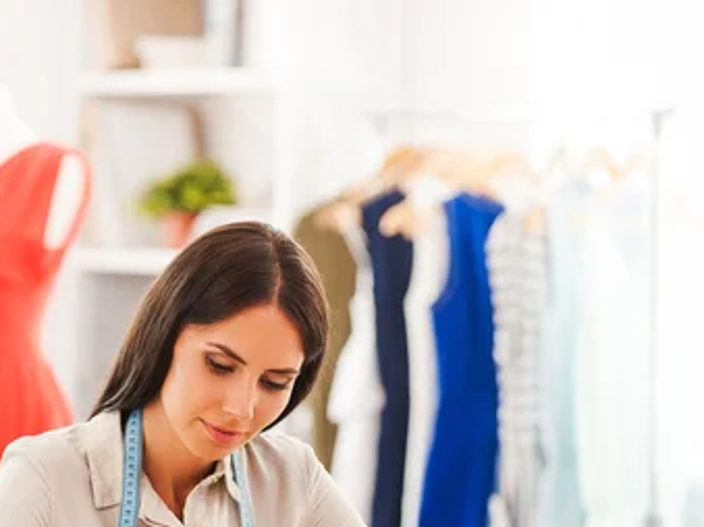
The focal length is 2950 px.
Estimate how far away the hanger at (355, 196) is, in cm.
617.9
